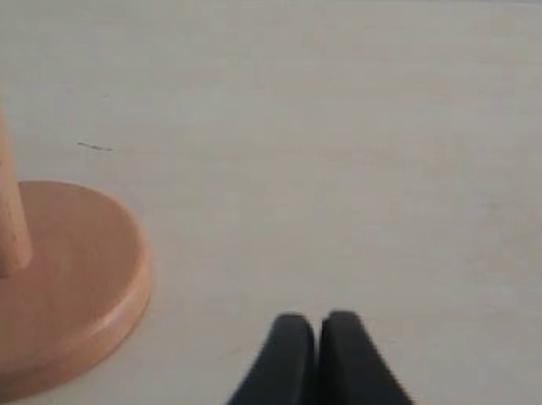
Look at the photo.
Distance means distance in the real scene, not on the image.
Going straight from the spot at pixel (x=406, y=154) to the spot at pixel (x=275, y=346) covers 15 in.
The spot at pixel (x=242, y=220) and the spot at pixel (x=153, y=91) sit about 6 in from each other.
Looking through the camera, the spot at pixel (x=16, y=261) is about 14 in away.
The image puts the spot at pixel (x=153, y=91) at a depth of 21 in.
